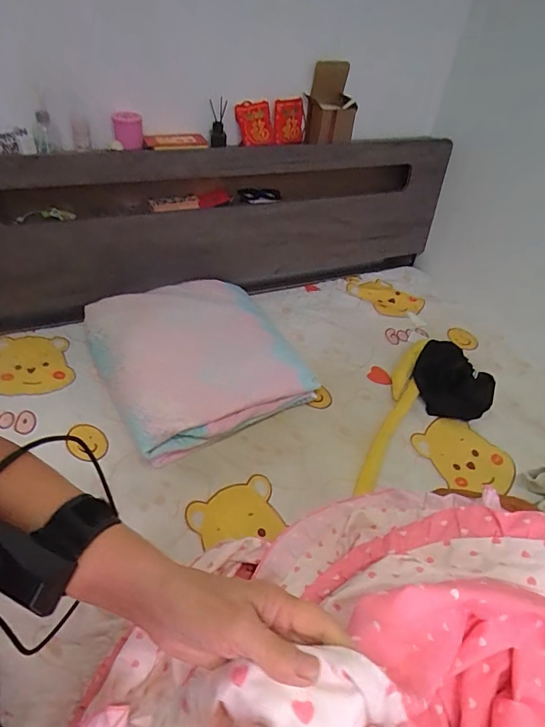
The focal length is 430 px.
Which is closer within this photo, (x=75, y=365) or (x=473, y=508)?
(x=473, y=508)

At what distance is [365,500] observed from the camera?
0.87 meters

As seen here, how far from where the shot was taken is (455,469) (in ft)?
3.47

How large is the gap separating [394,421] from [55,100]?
1.16 metres

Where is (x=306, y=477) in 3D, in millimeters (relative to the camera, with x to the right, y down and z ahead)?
(80, 268, 1001)

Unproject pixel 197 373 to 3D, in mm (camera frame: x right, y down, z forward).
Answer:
(-179, 23, 1016)

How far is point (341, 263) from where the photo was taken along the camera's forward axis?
1.73 metres

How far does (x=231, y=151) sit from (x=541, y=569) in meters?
1.20

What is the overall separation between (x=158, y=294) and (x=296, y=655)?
101.9 centimetres

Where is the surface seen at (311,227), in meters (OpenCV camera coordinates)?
(0.126, -0.435, 1.368)

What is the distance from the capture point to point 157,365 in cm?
100.8

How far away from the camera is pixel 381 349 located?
4.340 feet

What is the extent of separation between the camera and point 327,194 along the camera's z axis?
1399mm

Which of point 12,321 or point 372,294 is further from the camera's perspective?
point 372,294

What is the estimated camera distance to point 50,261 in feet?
3.96

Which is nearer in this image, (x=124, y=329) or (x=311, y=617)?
(x=311, y=617)

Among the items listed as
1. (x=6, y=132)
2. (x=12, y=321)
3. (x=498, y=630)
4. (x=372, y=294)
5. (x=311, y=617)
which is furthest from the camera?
(x=372, y=294)

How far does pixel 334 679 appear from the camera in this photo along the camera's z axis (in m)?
0.26

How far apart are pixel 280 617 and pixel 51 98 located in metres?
1.19

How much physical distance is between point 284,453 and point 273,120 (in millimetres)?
967

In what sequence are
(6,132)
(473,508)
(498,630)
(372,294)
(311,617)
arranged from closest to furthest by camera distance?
(311,617), (498,630), (473,508), (6,132), (372,294)

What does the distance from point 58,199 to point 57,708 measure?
42.01 inches

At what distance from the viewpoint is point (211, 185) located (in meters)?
1.24
